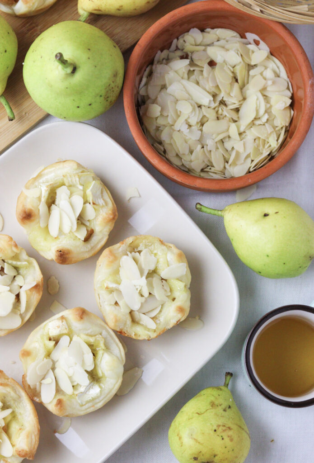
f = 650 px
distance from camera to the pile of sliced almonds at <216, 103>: 44.4cm
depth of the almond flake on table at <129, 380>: 43.6cm
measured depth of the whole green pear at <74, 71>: 40.0cm
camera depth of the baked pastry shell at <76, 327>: 42.0cm
